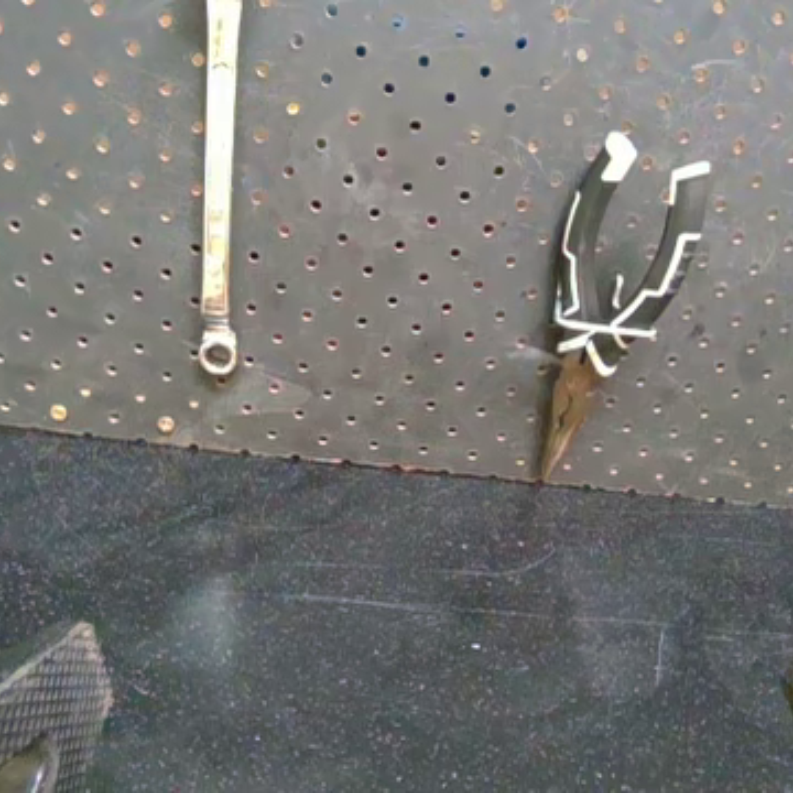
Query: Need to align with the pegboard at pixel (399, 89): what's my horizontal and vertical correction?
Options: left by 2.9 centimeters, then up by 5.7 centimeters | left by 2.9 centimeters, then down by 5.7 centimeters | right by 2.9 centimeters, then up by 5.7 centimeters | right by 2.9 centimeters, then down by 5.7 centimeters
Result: left by 2.9 centimeters, then up by 5.7 centimeters
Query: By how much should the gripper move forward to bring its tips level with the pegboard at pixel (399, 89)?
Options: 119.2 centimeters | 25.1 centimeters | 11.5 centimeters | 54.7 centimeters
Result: 25.1 centimeters
